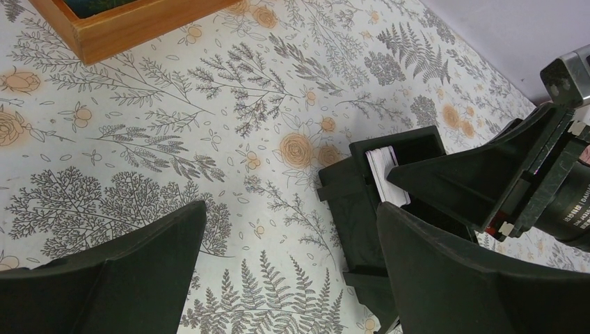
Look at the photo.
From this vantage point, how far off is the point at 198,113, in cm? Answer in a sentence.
It's 28 centimetres away.
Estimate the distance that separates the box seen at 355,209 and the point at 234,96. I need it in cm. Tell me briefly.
Best guess: 16 centimetres.
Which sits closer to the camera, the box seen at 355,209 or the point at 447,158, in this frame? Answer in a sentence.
Pretty sure it's the point at 447,158.
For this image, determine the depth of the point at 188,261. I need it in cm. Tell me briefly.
13 centimetres.
